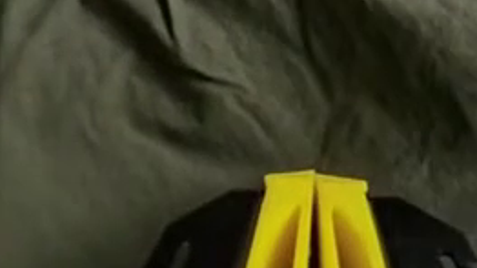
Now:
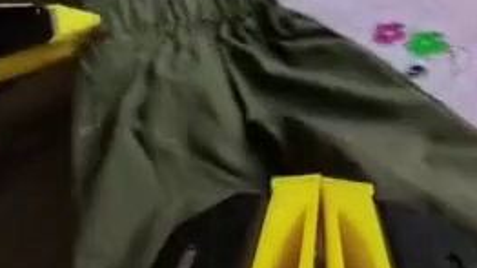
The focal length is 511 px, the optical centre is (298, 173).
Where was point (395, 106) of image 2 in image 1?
out of view
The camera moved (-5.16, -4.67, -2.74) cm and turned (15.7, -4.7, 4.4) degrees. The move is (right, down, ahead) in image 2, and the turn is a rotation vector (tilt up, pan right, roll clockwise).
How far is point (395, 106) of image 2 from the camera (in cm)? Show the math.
Match in image 1: out of view, so can't triangulate
Estimated depth ≈ 30.1 cm
